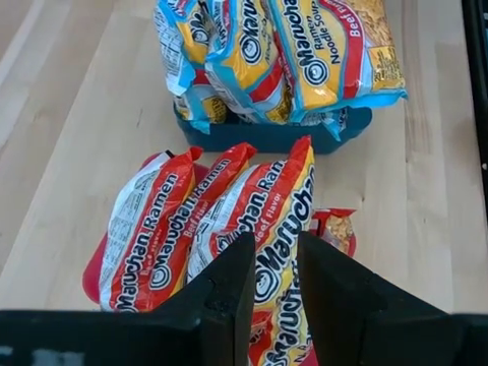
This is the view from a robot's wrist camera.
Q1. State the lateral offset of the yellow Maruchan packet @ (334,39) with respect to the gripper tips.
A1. Right 6.7 centimetres

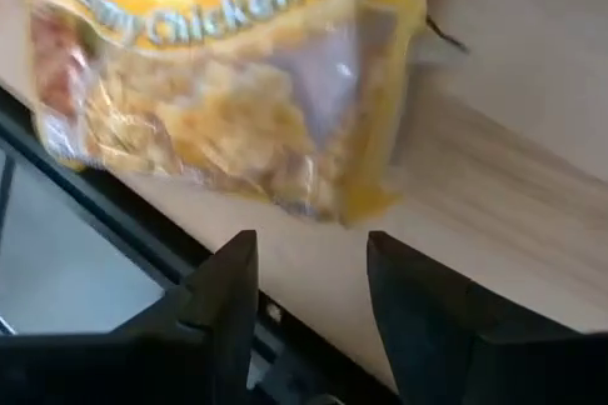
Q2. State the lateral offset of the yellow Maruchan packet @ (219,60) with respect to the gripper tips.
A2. Left 2.7 centimetres

